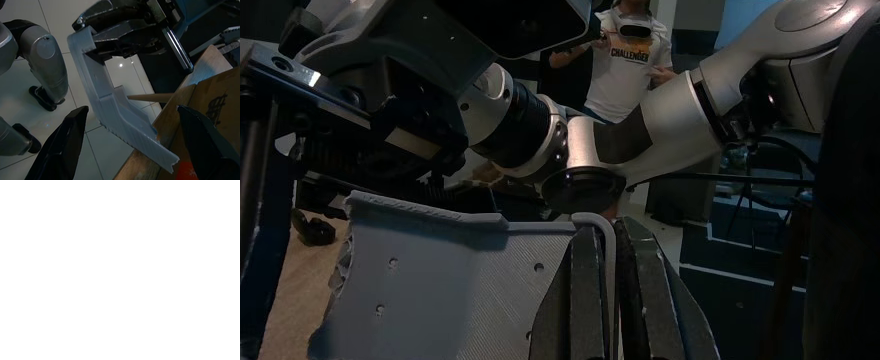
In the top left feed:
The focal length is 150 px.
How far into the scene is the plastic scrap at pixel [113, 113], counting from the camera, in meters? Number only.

0.103

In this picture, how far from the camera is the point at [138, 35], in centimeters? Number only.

11.3

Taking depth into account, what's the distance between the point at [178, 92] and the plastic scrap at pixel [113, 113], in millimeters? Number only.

306

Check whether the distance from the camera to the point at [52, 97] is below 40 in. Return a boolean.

True

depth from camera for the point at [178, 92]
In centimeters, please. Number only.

37.1

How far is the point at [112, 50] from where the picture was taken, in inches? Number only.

4.4

